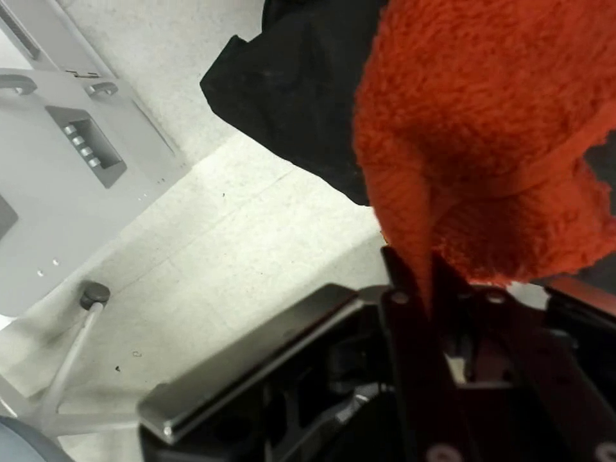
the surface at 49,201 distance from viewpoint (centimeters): 54.1
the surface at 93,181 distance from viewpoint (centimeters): 66.0
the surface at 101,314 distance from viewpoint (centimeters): 128.5
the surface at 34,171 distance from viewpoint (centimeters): 54.8
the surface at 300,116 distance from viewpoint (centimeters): 21.8
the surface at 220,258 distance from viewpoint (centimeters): 125.2
